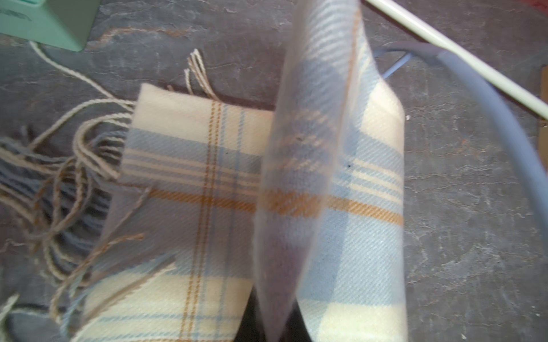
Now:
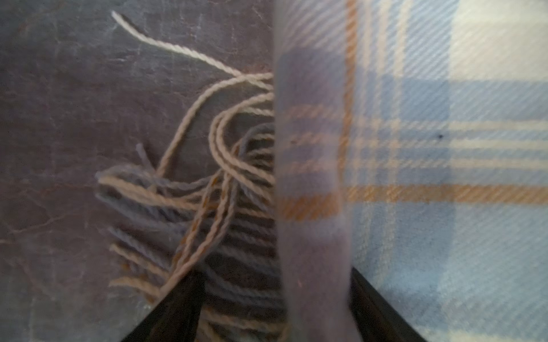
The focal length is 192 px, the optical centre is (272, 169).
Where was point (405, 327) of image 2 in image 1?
on the gripper
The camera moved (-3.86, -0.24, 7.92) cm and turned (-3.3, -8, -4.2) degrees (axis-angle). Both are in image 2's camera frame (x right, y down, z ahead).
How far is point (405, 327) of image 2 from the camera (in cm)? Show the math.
In image 1: it moves with the camera, so can't triangulate
Depth ≈ 6.0 cm
